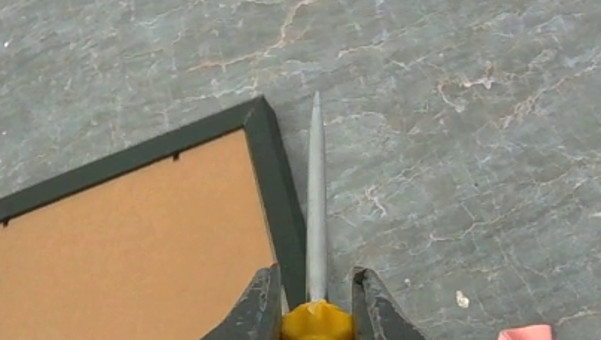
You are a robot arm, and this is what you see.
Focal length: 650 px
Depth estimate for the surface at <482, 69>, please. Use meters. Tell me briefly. The estimated depth of the surface at <482, 69> from the camera is 0.435 m.
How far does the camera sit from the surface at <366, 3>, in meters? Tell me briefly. The camera is separated from the surface at <366, 3> by 0.490 m.
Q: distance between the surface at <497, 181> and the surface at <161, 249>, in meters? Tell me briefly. The estimated distance from the surface at <161, 249> to the surface at <497, 181> is 0.226 m.
